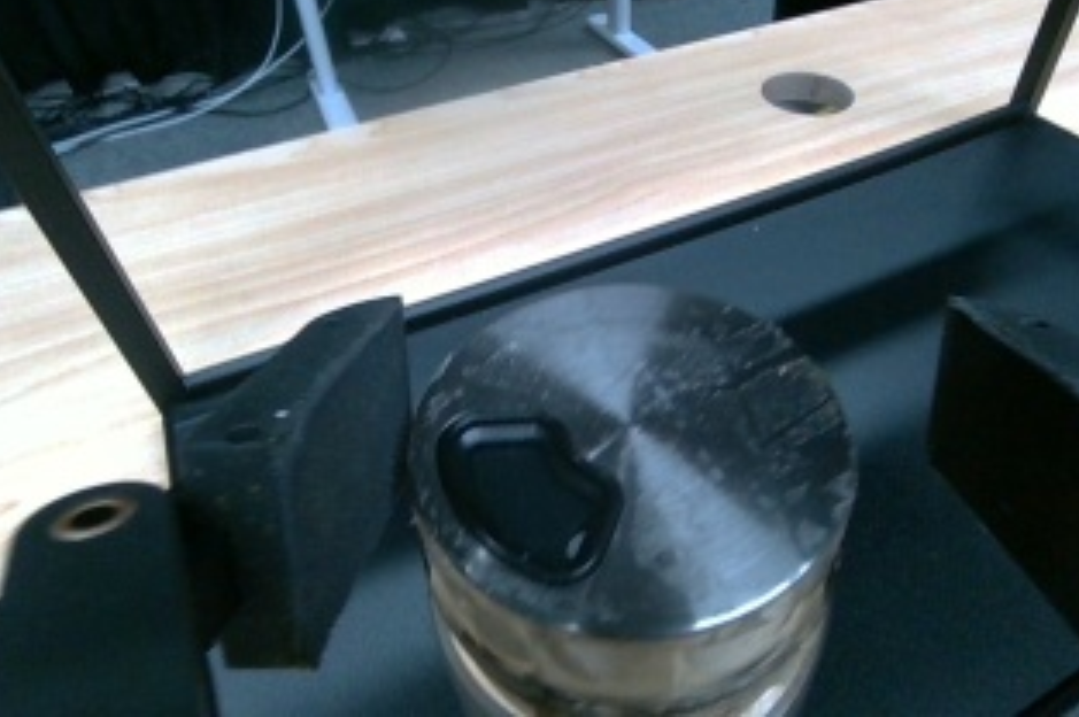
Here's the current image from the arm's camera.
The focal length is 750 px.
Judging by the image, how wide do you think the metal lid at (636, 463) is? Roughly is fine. 43 mm.
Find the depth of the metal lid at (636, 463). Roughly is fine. 74 mm.
